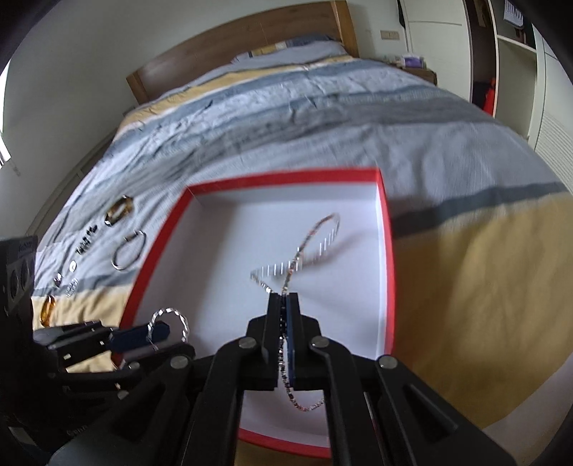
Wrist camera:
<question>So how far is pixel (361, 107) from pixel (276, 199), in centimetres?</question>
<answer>30.8</answer>
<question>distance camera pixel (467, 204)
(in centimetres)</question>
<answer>15.5</answer>
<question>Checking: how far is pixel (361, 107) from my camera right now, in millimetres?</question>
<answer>358</answer>
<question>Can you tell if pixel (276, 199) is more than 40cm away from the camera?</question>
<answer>no</answer>
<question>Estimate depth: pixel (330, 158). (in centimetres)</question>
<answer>25.0</answer>
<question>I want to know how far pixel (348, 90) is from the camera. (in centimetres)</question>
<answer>45.7</answer>
